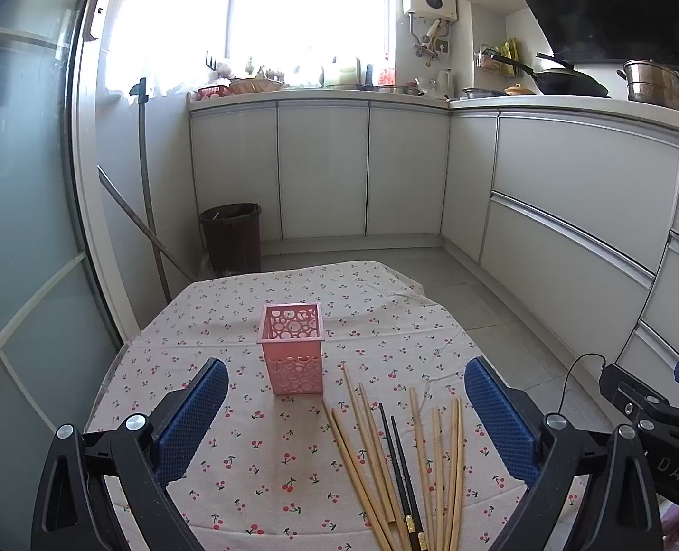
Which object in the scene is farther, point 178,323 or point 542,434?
point 178,323

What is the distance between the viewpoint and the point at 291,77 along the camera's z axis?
1.504 m

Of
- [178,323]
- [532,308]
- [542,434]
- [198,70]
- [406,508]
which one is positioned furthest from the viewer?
[198,70]

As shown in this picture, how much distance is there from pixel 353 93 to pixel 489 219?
78.3 cm

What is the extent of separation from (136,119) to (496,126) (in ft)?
3.987

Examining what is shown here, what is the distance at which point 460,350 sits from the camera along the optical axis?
438 mm

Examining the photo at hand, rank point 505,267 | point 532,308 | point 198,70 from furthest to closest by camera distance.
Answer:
point 198,70 → point 505,267 → point 532,308

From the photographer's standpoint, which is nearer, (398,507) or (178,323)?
(398,507)

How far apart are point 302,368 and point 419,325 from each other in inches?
9.66

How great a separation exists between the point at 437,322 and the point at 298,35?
1.903m

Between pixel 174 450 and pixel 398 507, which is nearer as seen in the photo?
pixel 174 450

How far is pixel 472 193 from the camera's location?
112.2 centimetres

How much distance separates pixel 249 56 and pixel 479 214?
1650 mm

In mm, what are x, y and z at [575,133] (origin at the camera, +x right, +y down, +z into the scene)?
(634, -392, 529)

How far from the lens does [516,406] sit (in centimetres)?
7.3

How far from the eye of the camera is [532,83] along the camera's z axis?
1100 millimetres

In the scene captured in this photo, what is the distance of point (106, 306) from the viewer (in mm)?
409

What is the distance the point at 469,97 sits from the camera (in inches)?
43.30

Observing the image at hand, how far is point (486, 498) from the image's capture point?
0.214 metres

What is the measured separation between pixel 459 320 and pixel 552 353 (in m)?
0.356

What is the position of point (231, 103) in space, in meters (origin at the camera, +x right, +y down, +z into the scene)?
(-0.466, -0.737, 1.036)

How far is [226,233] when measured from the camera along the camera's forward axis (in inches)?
40.52

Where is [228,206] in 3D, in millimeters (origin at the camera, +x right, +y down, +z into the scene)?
(-486, -304, 1197)
